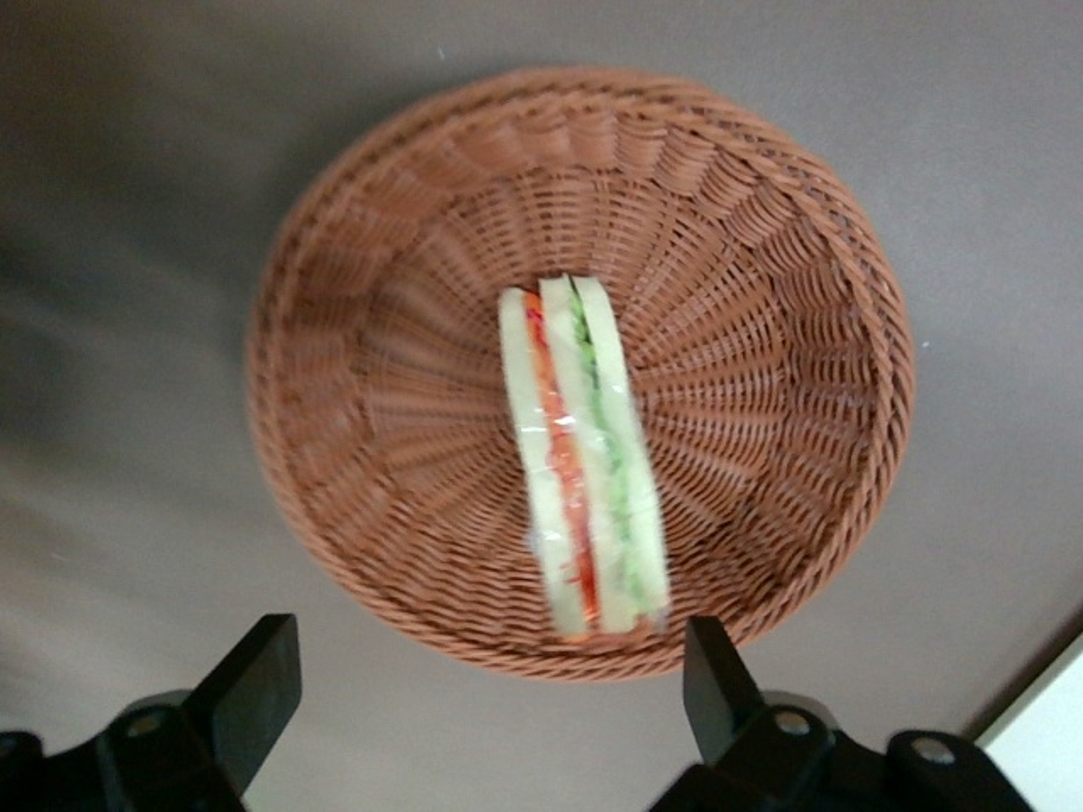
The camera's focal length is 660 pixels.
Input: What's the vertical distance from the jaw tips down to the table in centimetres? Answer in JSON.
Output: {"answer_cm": 19.2}
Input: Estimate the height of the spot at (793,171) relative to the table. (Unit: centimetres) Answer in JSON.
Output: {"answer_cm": 5.0}
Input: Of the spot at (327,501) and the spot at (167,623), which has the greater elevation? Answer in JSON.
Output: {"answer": "spot at (327,501)"}
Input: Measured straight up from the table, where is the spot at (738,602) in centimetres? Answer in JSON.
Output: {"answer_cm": 4.7}
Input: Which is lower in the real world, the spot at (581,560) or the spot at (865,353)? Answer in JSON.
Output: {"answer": "spot at (865,353)"}
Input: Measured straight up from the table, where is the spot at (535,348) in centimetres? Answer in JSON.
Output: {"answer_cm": 5.6}
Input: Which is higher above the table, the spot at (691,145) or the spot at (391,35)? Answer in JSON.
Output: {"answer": "spot at (691,145)"}
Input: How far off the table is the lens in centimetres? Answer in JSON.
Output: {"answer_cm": 32.0}
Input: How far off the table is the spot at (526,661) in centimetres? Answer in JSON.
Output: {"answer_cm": 5.6}
